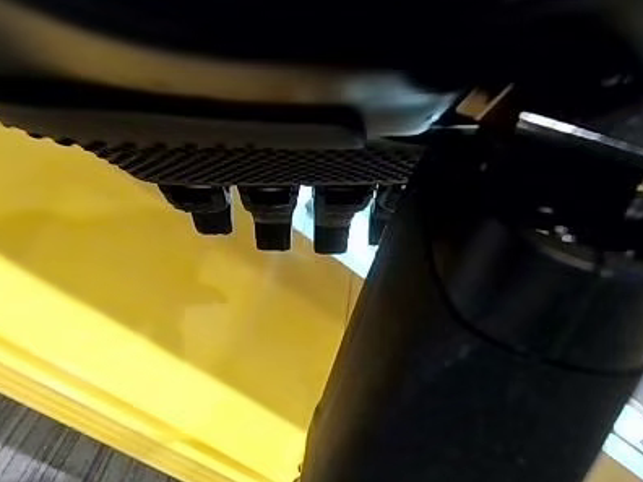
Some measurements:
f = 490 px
- Which is closest to the camera between pixel (28, 387) and pixel (25, 255)?
- pixel (28, 387)
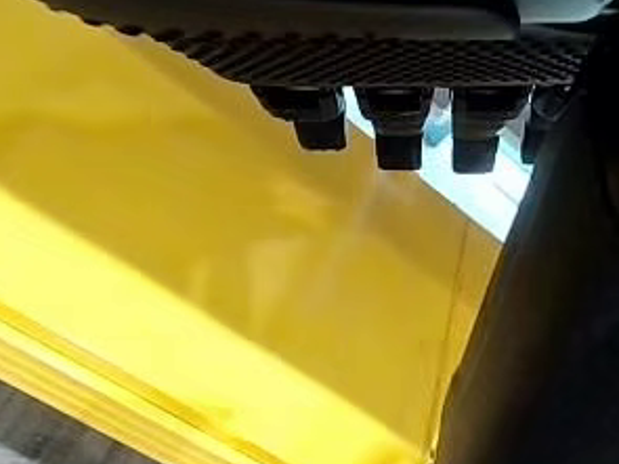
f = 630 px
- Which is closest to the camera between pixel (385, 439) and pixel (191, 17)?
- pixel (191, 17)
